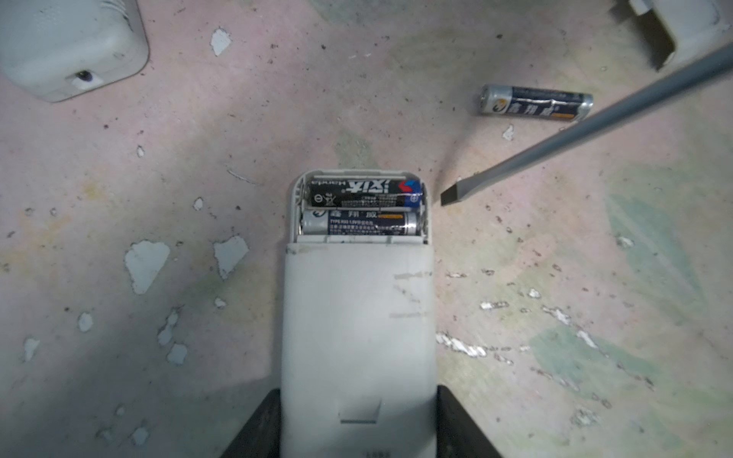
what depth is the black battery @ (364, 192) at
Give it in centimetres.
About 9.6 centimetres.
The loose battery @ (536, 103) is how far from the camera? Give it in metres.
Depth: 0.105 metres.
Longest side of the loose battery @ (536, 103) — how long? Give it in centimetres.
Around 4.4 centimetres long.
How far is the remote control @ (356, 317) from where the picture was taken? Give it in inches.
Roughly 3.4 inches from the viewpoint.
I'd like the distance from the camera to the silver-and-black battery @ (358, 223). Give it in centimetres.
Roughly 9.4 centimetres from the viewpoint.
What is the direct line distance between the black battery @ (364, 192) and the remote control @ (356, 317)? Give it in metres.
Roughly 0.042 metres.
